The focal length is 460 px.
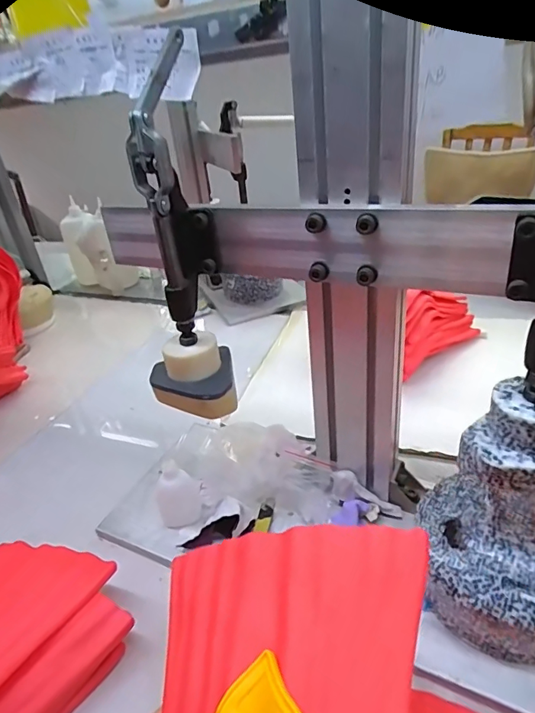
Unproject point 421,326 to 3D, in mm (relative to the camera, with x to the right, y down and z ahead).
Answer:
(227, -45, 677)

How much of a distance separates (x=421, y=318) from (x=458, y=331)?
119 millimetres

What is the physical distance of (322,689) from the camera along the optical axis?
0.799ft

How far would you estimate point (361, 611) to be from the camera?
10.46 inches

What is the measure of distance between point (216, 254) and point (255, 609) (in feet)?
0.921

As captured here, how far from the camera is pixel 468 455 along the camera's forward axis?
32.7 centimetres

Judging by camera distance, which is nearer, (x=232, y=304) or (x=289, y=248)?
(x=289, y=248)

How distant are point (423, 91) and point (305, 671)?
0.422 m

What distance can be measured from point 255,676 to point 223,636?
0.039 metres

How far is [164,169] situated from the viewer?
363 millimetres

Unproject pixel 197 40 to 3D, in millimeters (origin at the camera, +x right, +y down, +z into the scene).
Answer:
(-65, -295, 430)

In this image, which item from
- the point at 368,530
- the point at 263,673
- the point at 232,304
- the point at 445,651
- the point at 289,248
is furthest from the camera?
the point at 232,304

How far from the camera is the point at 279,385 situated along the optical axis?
803 mm

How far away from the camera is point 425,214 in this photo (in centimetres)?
32.1

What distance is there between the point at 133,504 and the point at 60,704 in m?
0.206

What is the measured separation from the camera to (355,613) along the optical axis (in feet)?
0.871

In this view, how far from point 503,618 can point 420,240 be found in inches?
10.91

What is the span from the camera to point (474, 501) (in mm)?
395

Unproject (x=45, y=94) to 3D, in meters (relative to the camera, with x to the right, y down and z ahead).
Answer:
(-0.250, -0.296, 0.520)

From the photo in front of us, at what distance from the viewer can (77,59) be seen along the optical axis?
19.17 inches

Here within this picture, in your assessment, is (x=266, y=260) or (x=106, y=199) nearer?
(x=266, y=260)

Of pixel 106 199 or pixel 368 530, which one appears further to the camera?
pixel 106 199

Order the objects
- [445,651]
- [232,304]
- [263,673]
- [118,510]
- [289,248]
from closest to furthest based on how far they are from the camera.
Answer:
[263,673] < [445,651] < [289,248] < [118,510] < [232,304]
